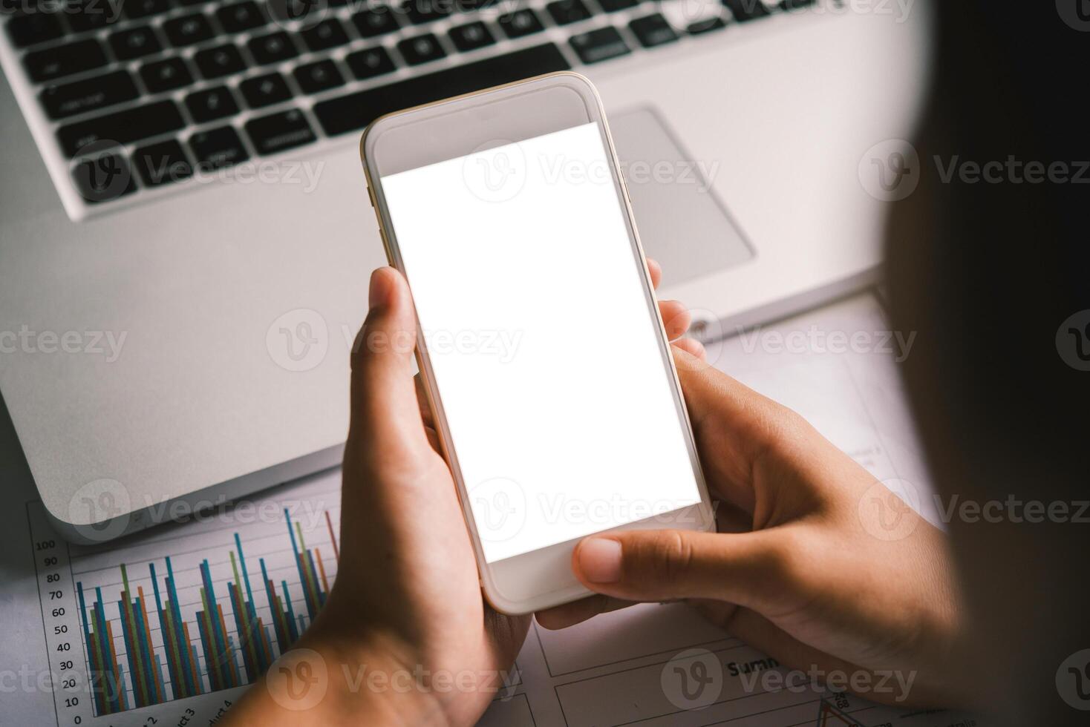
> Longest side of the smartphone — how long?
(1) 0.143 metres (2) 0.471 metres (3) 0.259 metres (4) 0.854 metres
(1) 0.143 metres
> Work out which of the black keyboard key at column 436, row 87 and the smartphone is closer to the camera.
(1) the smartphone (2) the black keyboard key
(1) the smartphone
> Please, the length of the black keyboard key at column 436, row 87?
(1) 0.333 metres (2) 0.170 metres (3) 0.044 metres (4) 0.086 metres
(4) 0.086 metres
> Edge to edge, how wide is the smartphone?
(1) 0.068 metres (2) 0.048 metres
(1) 0.068 metres
